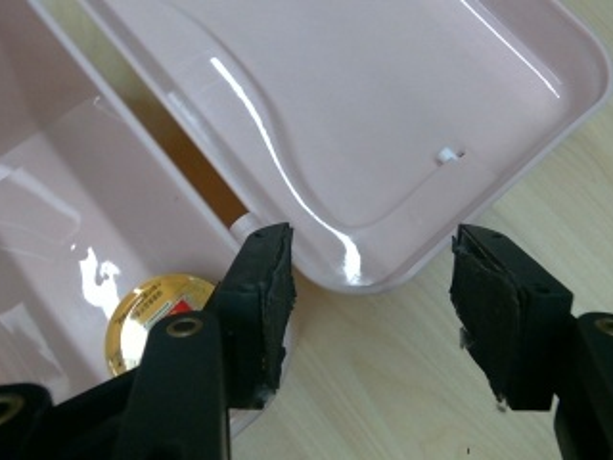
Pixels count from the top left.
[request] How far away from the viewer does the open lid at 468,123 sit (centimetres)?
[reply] 17.3 centimeters.
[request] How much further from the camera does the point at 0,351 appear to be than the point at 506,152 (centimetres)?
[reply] 8.1 centimeters.
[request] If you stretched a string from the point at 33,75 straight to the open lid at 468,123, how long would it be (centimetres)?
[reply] 22.8 centimeters.
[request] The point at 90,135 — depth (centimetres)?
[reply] 27.1 centimeters.
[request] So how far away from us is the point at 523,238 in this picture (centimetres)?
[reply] 24.8 centimeters.
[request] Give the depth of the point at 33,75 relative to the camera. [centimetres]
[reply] 23.4 centimeters.
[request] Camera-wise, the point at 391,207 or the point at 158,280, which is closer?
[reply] The point at 391,207.
